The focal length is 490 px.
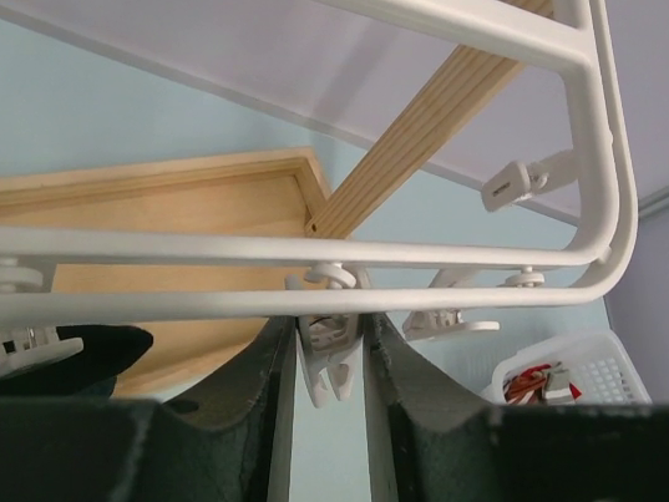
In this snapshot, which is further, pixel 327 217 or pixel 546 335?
pixel 546 335

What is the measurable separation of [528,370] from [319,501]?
0.337m

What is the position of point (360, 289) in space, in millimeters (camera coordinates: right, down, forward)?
(7, 10, 132)

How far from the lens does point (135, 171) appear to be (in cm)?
52.7

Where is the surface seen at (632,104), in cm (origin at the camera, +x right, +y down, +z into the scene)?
(43.7, -21.6, 70.9)

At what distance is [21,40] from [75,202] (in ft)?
0.771

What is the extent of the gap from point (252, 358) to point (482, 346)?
0.664 meters

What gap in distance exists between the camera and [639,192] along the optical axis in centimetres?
89.4

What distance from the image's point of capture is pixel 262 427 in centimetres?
8.0

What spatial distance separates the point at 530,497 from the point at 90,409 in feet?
0.103

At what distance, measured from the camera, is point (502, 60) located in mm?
358

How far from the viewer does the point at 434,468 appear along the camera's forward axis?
0.166 feet

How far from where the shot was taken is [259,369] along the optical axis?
0.093 metres

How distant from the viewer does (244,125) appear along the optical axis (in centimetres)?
68.8

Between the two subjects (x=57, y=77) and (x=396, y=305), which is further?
(x=57, y=77)

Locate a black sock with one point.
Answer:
(111, 349)

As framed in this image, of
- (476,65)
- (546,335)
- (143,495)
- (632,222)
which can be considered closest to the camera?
(143,495)

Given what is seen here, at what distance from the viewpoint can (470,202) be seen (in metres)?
0.838
